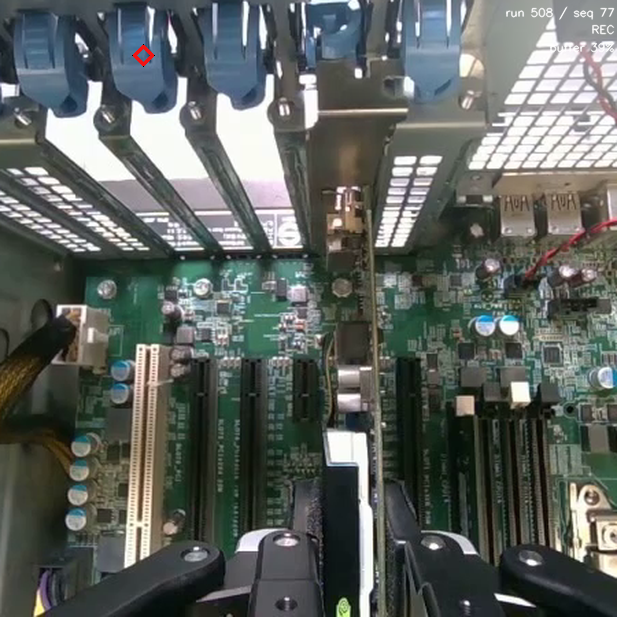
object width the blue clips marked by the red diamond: 0.5 in
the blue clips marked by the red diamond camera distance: 4.3 in
